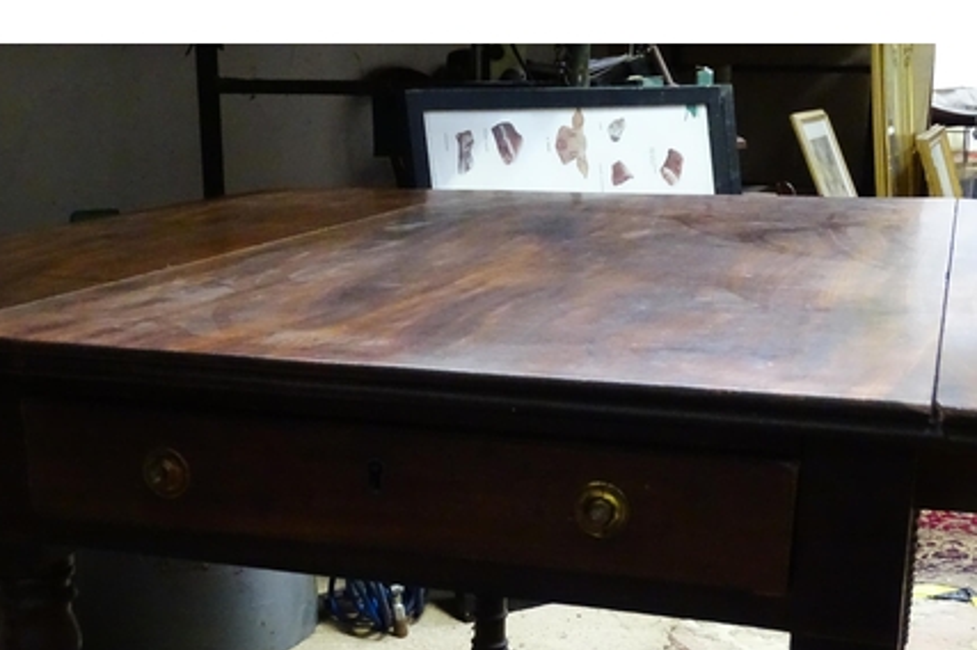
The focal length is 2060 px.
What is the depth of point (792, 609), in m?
1.312
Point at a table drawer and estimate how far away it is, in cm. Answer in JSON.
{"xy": [415, 495], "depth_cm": 136.1}
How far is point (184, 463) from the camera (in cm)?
141.4
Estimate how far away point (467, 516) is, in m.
1.353
